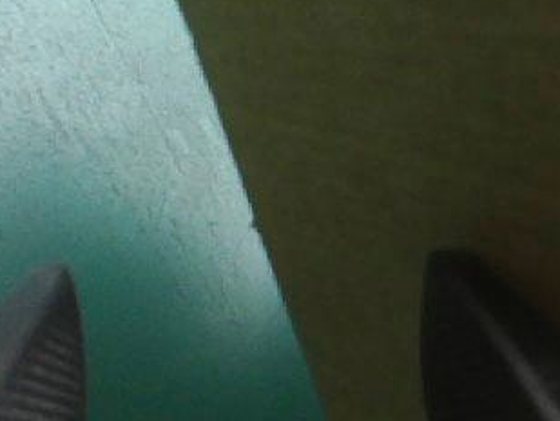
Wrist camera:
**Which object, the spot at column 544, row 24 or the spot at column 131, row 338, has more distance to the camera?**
the spot at column 131, row 338

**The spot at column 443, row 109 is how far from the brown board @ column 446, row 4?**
roughly 15 millimetres

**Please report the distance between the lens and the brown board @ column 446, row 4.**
roughly 100 millimetres

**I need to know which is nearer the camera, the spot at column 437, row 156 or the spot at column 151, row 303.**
the spot at column 437, row 156

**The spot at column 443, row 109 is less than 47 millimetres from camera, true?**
no

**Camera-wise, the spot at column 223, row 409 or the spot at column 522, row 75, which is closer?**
the spot at column 522, row 75

